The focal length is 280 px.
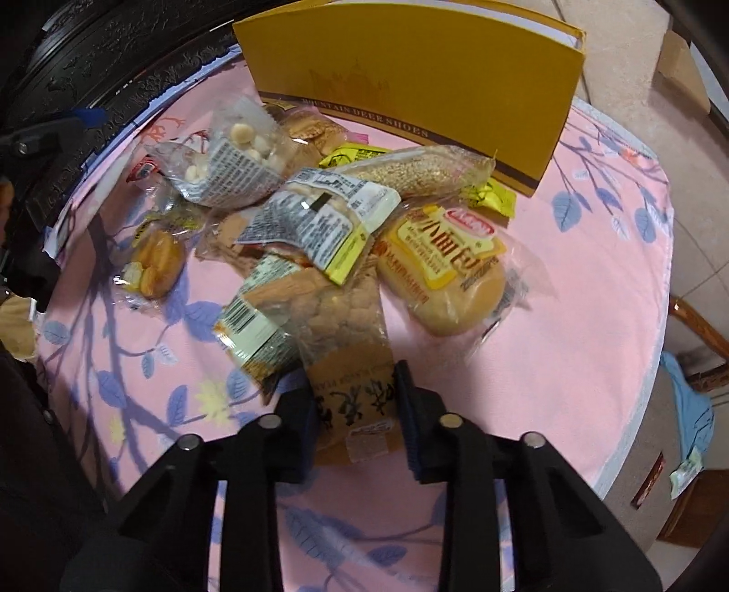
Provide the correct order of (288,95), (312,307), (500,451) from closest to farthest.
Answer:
(500,451), (312,307), (288,95)

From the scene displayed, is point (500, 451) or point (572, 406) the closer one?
point (500, 451)

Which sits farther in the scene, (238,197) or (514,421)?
(238,197)

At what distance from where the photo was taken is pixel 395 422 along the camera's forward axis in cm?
10.5

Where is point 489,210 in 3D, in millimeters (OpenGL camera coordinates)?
(85, 58, -167)

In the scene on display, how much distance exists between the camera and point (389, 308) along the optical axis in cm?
15.3

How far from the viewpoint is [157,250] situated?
16.7 cm

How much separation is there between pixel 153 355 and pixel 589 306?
11.76 inches

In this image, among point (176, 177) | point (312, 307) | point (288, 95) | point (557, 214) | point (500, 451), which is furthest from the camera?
point (288, 95)

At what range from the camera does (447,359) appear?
0.138 metres

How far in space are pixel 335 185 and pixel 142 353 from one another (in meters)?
0.182

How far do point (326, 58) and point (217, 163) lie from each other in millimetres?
141

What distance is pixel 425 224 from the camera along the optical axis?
131 millimetres

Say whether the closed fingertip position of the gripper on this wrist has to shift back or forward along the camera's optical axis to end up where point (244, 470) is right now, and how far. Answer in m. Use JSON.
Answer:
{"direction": "back", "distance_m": 0.074}

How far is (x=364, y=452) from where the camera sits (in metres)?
0.106

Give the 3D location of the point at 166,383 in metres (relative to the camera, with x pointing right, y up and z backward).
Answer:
(-0.133, -0.058, -0.150)

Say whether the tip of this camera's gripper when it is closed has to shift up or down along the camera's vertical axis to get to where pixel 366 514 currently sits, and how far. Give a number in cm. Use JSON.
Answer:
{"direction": "down", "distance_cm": 7.2}

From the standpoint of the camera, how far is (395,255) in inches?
5.22

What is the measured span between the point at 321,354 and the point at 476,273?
0.245 feet

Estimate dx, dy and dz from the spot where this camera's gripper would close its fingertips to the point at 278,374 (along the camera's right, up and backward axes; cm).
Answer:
(-4.2, -0.1, -0.1)

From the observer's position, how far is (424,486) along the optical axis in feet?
0.372

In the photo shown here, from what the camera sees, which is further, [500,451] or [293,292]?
[293,292]

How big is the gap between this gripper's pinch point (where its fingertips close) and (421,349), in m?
0.034

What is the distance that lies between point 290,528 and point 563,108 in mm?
274

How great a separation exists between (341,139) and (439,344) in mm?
161

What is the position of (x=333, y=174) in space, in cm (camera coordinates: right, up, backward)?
(-1.5, 6.5, -13.6)

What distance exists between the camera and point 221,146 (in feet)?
0.384
